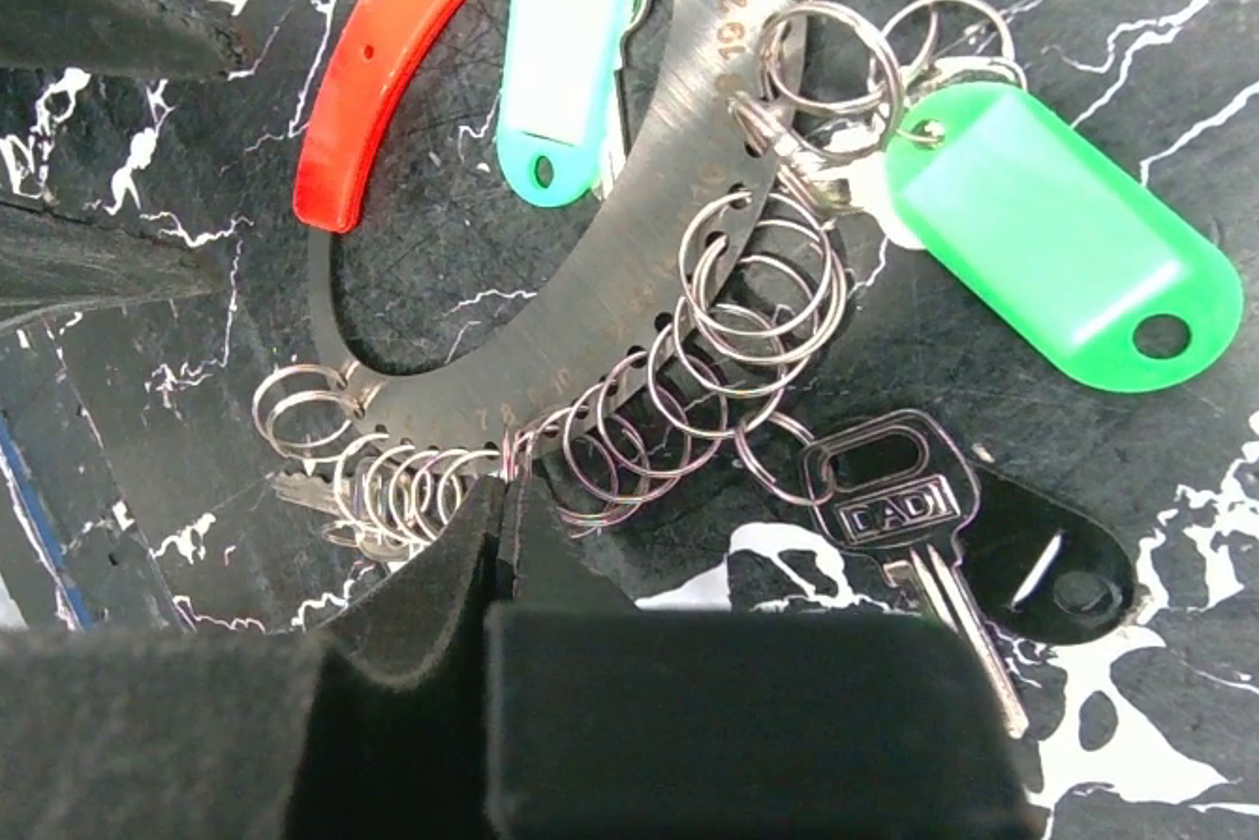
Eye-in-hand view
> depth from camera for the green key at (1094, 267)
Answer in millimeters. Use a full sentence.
In camera coordinates, the green key at (1094, 267) has a depth of 103 millimeters.
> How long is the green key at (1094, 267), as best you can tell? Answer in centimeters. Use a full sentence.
In real life, the green key at (1094, 267) is about 4.9 centimeters long.
